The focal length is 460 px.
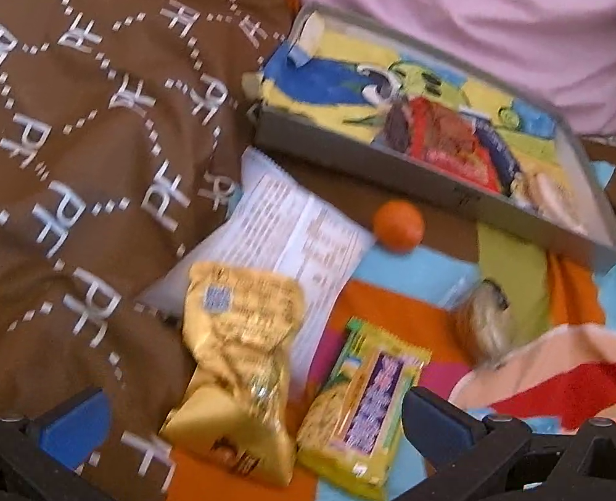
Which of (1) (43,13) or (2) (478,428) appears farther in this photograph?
(1) (43,13)

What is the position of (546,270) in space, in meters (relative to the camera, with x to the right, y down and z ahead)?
(0.209, 0.014, 0.366)

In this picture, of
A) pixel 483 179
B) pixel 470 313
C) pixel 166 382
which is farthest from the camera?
pixel 483 179

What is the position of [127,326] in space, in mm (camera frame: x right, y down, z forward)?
(-81, 34, 196)

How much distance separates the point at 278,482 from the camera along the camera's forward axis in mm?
191

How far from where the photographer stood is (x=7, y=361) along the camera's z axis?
0.148m

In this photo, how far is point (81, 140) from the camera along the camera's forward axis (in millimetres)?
229

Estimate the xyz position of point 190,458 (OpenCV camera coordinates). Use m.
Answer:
(-0.049, 0.089, 0.179)

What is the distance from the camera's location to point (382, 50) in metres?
0.499

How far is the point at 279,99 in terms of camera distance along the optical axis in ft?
1.147

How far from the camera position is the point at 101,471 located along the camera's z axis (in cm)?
14.8

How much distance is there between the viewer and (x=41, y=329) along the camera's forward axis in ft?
0.556

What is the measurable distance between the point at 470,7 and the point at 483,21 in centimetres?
2.4

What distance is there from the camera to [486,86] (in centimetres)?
51.8

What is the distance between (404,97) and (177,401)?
0.365 m

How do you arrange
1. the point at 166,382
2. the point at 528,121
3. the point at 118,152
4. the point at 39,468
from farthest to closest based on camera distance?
the point at 528,121
the point at 118,152
the point at 166,382
the point at 39,468

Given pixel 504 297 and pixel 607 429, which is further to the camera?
pixel 504 297

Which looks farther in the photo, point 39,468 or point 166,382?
point 166,382

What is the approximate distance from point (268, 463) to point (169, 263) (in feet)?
0.386

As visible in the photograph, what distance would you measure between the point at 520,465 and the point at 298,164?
0.296m

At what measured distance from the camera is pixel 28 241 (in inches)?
7.46

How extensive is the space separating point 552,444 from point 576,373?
297 mm

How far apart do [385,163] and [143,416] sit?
9.50 inches
